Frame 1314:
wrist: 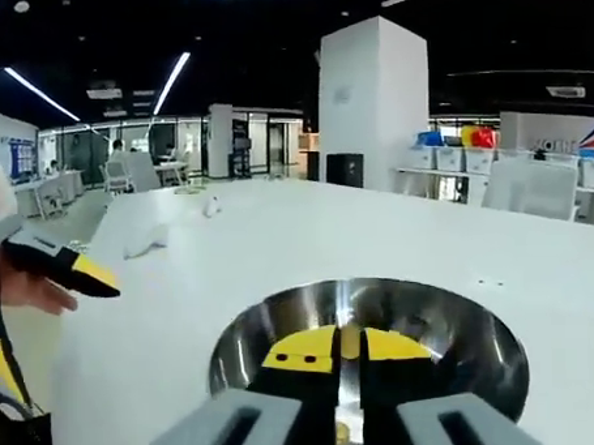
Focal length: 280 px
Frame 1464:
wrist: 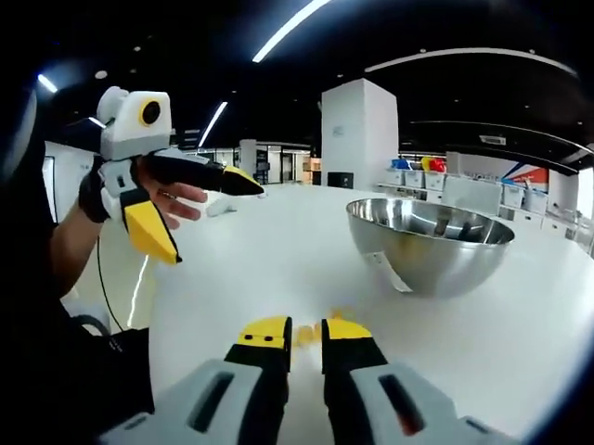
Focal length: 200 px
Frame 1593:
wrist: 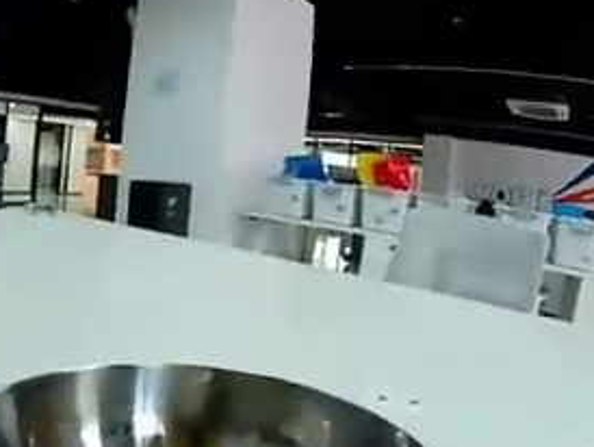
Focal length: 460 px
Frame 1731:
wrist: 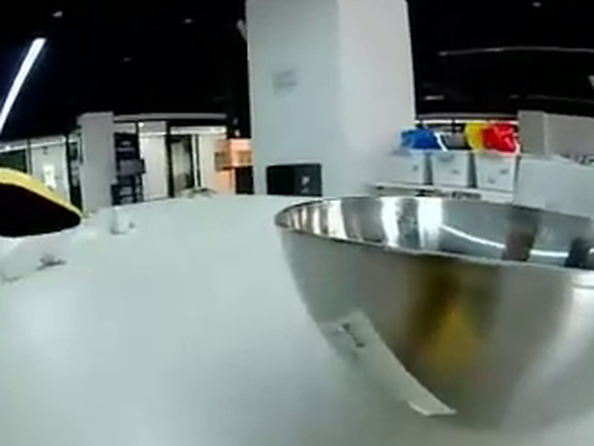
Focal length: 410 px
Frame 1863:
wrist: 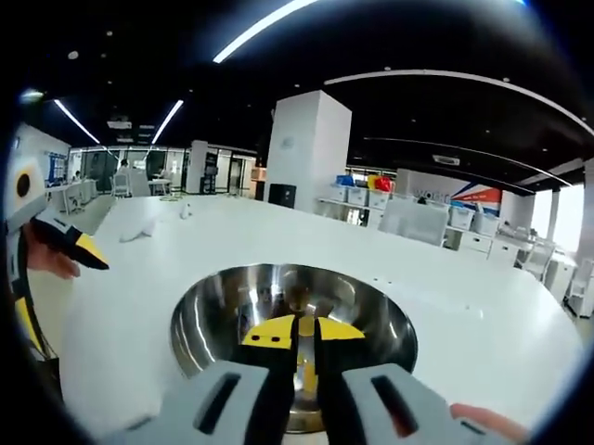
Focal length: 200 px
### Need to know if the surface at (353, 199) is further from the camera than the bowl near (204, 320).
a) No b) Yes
b

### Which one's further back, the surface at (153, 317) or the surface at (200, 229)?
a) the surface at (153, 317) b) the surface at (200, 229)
b

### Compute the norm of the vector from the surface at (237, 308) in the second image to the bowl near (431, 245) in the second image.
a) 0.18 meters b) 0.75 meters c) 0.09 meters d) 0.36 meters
a

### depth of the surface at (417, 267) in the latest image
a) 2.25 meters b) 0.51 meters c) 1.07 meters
b

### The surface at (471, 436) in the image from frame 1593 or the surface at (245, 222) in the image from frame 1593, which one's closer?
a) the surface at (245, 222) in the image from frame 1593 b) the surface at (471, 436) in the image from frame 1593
b

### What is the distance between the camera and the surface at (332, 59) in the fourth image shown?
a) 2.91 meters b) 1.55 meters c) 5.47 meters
a

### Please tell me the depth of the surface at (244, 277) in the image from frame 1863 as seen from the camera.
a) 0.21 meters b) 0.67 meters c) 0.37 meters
a

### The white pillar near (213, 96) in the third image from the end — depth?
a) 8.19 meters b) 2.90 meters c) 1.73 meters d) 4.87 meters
b

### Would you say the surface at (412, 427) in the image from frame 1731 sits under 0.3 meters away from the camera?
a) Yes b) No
a

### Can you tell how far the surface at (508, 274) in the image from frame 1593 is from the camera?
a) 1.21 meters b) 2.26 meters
a

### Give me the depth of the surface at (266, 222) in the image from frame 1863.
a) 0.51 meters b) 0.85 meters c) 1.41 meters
b

